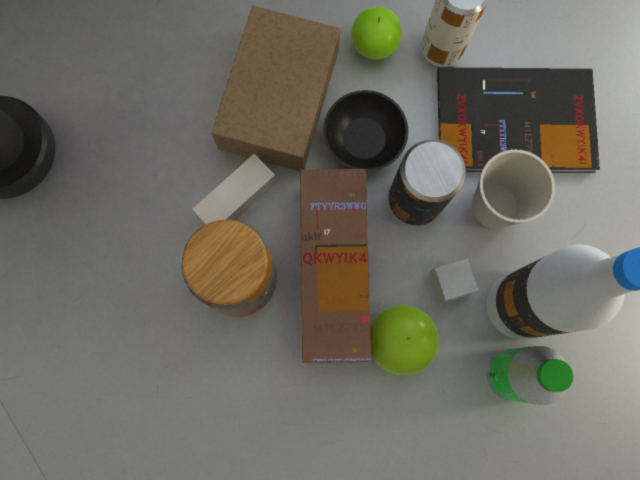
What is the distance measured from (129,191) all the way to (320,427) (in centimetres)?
35.1

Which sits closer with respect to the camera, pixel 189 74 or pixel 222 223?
pixel 222 223

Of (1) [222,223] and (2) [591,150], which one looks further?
(2) [591,150]

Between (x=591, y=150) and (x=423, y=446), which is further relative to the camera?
(x=591, y=150)

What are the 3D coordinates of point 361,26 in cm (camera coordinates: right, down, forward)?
(4.8, -24.8, 79.9)

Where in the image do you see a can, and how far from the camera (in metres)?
(426, 182), 0.691 metres

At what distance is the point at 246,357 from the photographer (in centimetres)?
77.7

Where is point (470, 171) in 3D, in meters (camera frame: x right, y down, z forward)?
(0.179, -0.082, 0.820)

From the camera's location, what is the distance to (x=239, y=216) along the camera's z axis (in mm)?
804

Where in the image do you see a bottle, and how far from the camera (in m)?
(529, 375), 0.657 m

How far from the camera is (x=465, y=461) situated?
2.488 feet

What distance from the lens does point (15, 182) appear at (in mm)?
776

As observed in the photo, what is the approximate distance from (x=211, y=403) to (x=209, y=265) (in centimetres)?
18.8

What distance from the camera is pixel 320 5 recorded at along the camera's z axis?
0.859 metres

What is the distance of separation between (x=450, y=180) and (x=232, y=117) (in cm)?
25.3

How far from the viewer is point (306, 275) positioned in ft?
2.372

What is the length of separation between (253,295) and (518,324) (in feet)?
0.893

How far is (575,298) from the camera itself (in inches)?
22.57

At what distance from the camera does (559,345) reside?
783mm
